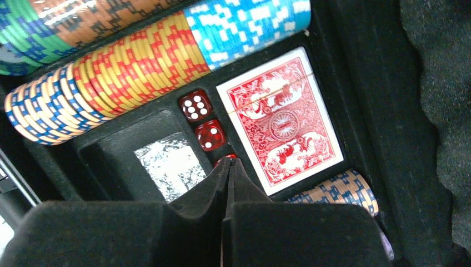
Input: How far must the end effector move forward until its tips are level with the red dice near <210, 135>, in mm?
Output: 25 millimetres
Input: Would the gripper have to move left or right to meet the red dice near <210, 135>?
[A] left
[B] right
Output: A
